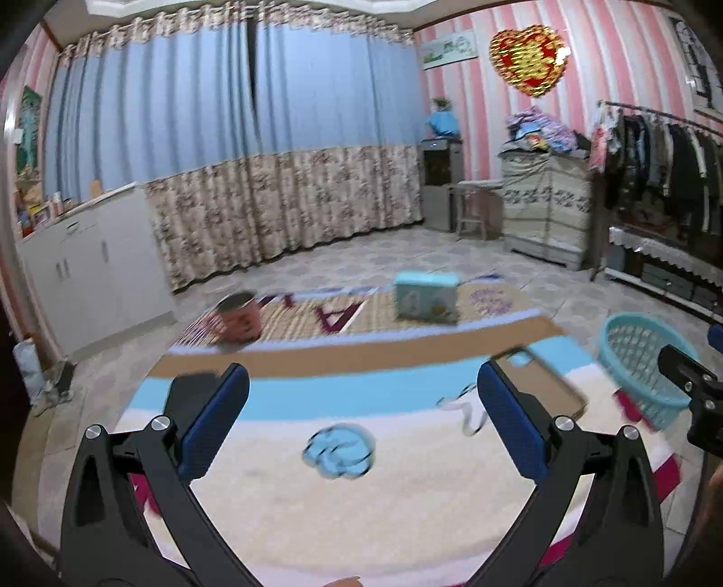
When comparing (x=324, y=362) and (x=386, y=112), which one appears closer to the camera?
(x=324, y=362)

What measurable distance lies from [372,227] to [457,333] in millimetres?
2645

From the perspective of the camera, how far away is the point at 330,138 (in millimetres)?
2397

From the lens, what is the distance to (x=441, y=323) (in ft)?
1.526

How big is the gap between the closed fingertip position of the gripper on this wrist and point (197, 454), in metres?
0.086

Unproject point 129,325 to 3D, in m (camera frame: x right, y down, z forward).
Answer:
(-1.516, 0.252, 1.341)

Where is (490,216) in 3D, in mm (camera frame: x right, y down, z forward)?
(1284, -702, 2526)

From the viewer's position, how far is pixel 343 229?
2813mm

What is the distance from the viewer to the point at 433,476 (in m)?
0.213

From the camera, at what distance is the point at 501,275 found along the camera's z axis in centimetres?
177.6

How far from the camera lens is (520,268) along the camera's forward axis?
184.0 cm

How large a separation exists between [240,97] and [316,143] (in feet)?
2.810

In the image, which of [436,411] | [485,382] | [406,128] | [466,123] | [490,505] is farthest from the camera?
[406,128]

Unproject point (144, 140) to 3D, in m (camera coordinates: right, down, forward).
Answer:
(-1.702, -1.152, 1.465)

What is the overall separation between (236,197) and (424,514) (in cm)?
239.3

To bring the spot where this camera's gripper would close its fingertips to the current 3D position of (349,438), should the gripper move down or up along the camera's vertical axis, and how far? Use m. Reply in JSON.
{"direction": "down", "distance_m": 0.128}

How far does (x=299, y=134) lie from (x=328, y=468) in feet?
8.512

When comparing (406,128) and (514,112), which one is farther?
(406,128)

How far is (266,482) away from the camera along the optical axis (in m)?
0.216

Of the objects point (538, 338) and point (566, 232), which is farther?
point (566, 232)

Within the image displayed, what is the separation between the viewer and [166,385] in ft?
1.121

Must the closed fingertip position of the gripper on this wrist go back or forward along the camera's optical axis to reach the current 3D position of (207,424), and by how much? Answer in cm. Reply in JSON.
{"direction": "back", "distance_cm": 6.2}

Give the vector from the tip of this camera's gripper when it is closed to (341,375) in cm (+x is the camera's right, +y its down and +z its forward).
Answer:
(-2.7, 8.6, 23.7)

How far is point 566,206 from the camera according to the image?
1.607 metres

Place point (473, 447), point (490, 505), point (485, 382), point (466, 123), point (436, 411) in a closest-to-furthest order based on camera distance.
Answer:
1. point (485, 382)
2. point (490, 505)
3. point (473, 447)
4. point (436, 411)
5. point (466, 123)

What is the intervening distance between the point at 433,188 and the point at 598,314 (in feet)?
7.157

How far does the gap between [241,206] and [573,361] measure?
238.7cm
